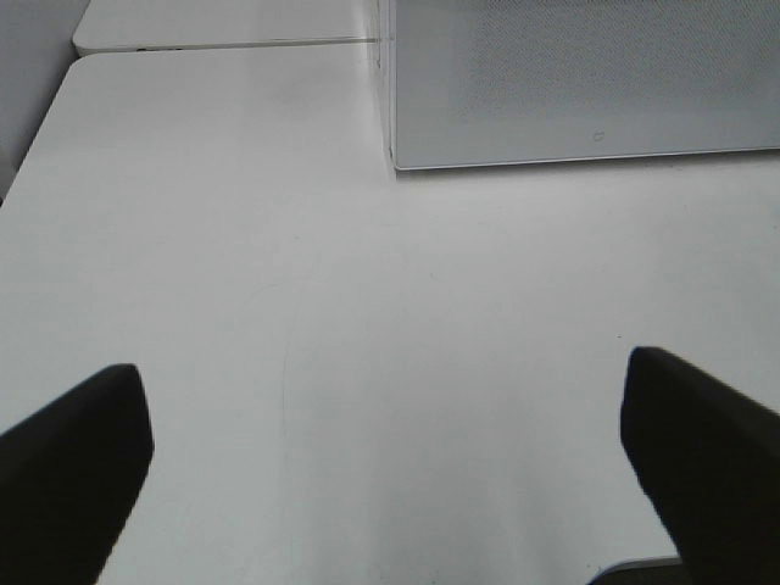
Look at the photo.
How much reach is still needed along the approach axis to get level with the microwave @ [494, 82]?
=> 0.383 metres from the fingertips.
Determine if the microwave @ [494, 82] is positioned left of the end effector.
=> No.
